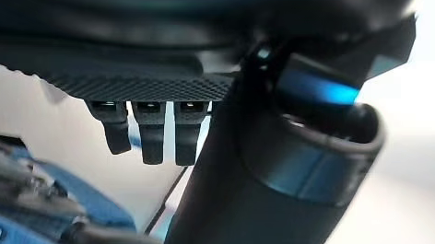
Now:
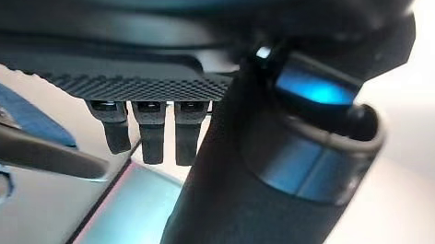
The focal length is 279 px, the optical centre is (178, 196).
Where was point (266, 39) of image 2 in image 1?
on the gripper
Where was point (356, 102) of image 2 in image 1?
on the gripper
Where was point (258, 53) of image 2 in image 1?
on the gripper
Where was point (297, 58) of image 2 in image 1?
on the gripper
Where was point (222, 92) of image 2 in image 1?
on the gripper
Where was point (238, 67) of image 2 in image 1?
on the gripper
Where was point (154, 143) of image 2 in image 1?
on the gripper
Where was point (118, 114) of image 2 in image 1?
on the gripper
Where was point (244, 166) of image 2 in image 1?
on the gripper
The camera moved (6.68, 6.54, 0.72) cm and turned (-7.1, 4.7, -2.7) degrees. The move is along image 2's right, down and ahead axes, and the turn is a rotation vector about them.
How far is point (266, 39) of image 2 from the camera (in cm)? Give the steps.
Match in image 1: it moves with the camera, so can't triangulate
Depth ≈ 4.7 cm
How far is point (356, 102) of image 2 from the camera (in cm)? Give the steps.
Match in image 1: it moves with the camera, so can't triangulate
Depth ≈ 5.1 cm
